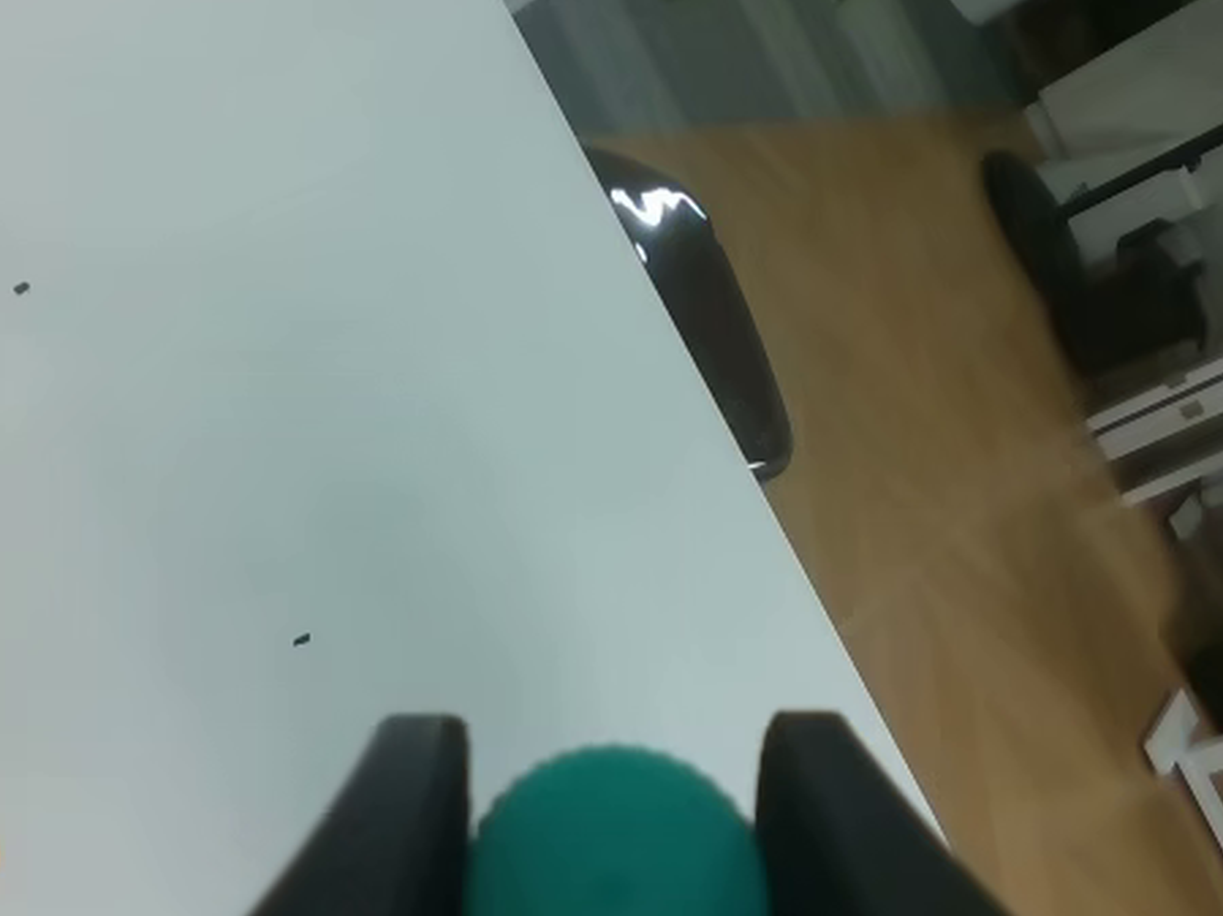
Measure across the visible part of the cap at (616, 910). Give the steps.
Real span ≈ 1.9 cm
Edge pixels: (466, 910), (767, 910)
Span in the image = 767 - 466 = 301 px
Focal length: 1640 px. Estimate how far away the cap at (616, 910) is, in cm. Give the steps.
Distance = focal length × real span / span in the image = 1640 × 1.9 / 301 = 10.4 cm
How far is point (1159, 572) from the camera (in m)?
3.514
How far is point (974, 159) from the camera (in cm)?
374.1
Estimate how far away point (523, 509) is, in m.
0.502
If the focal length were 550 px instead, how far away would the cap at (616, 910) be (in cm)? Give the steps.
Distance = focal length × real span / span in the image = 550 × 1.9 / 301 = 3.5 cm
